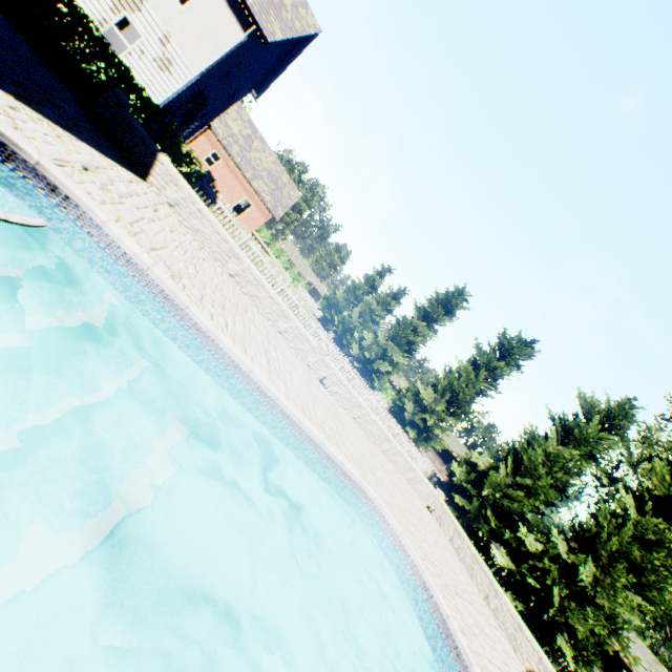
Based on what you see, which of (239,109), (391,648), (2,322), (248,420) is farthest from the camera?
(239,109)

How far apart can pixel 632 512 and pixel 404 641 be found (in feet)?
41.3

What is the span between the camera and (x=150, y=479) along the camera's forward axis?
20.0ft

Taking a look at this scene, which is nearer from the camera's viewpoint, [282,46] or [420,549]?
[420,549]

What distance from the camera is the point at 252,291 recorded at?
35.9 ft

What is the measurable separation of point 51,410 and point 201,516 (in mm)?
3541

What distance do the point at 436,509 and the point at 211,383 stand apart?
15.0 m

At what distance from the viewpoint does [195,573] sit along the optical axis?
5.63 m

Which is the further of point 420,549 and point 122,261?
point 420,549

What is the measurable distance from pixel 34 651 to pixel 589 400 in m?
22.5

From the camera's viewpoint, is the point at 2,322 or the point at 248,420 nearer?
the point at 2,322

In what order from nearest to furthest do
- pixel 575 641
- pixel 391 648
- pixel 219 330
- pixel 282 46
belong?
1. pixel 219 330
2. pixel 391 648
3. pixel 575 641
4. pixel 282 46

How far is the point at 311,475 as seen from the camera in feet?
26.2

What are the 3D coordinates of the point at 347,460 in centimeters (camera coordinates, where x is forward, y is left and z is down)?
(841, -28, 312)

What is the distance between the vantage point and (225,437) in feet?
23.0

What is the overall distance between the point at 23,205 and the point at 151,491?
4841 mm

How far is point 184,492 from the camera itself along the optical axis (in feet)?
21.7

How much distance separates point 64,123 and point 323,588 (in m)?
11.8

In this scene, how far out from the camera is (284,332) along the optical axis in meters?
11.8

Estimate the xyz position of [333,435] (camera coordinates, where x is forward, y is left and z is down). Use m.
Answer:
(9.10, 0.07, 2.69)

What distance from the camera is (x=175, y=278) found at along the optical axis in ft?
20.2

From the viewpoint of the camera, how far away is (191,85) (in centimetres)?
1541

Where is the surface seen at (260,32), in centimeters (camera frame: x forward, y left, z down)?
(1479, 330, -1338)
